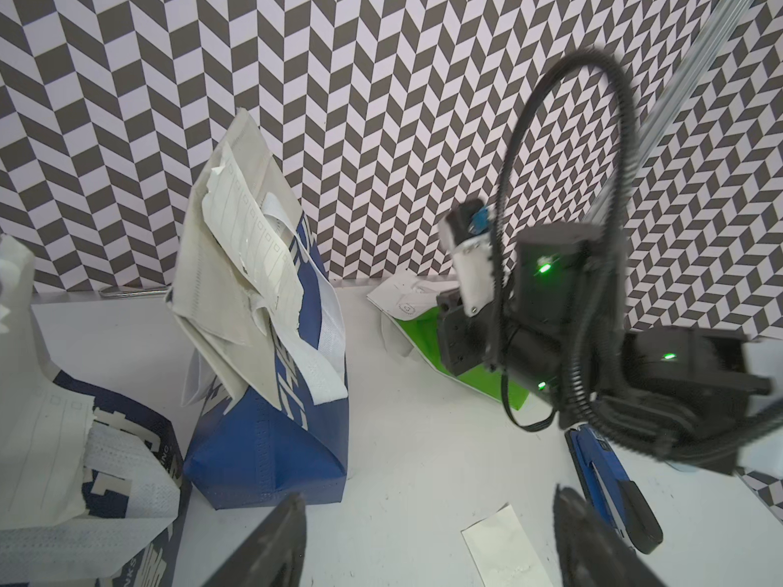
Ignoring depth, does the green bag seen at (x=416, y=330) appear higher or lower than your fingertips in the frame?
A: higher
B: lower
A: higher
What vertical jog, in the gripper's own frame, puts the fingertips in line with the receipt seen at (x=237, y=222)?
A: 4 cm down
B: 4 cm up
B: 4 cm up
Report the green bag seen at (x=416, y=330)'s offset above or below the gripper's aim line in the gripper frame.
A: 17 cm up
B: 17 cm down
B: 17 cm down
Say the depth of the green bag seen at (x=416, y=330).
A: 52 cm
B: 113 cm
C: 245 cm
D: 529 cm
A: 52 cm
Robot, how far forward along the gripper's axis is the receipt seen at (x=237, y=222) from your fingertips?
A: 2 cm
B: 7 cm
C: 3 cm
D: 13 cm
D: 13 cm
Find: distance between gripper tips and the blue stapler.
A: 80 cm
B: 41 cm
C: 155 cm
B: 41 cm
